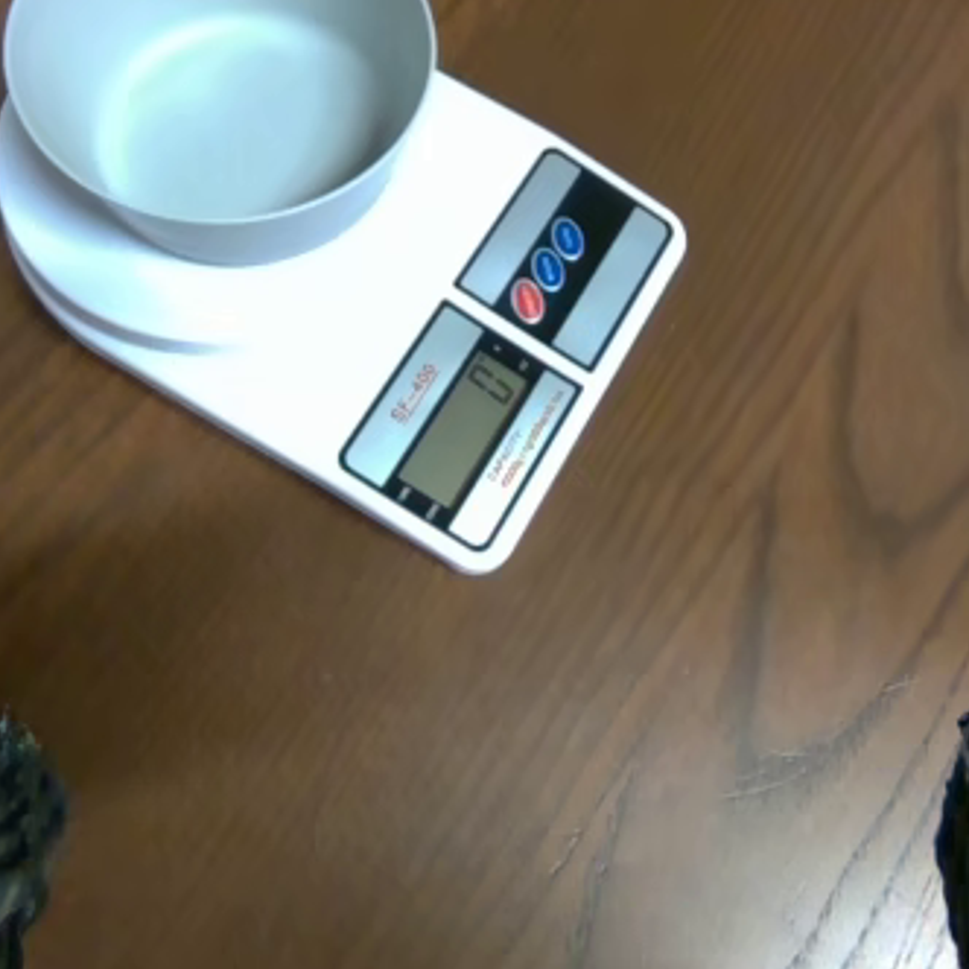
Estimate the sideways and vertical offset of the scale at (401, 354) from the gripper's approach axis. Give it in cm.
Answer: In the gripper frame, pointing the fingers straight at the scale at (401, 354) calls for a shift of 3.5 cm to the left and 3.7 cm down.
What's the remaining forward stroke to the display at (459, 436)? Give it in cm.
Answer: Looks like 21.0 cm.
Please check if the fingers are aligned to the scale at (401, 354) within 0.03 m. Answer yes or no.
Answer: no
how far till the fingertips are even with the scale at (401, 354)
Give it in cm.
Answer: 22.4 cm more.
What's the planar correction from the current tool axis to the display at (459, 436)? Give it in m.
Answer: To center the display at (459, 436) on the tool axis, the gripper moves 0.016 m to the left and 0.059 m down.
